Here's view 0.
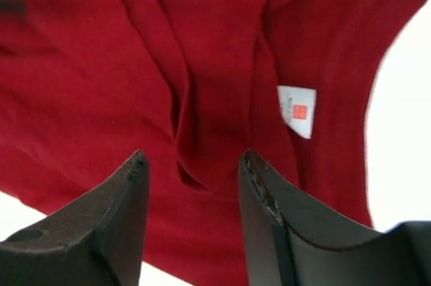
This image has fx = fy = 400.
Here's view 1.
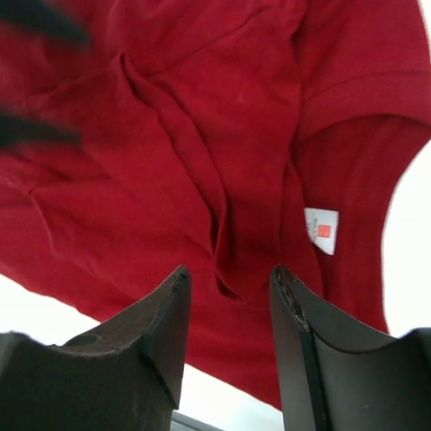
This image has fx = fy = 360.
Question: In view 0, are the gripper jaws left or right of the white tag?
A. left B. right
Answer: A. left

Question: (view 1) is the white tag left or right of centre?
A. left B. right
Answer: B. right

